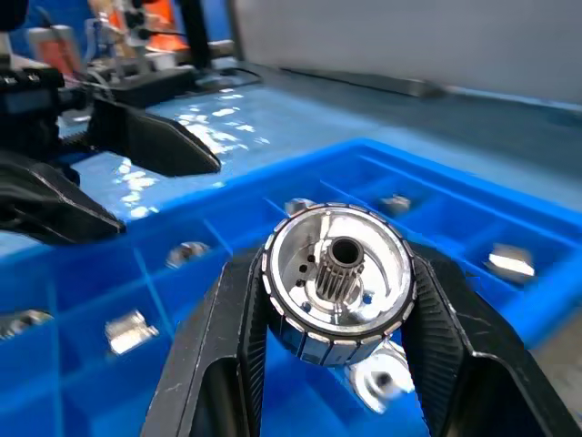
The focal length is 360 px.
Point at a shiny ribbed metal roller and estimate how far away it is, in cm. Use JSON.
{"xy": [338, 281], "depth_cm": 7.6}
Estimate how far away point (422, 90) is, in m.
0.685
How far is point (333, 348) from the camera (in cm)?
7.3
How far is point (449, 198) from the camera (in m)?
0.269
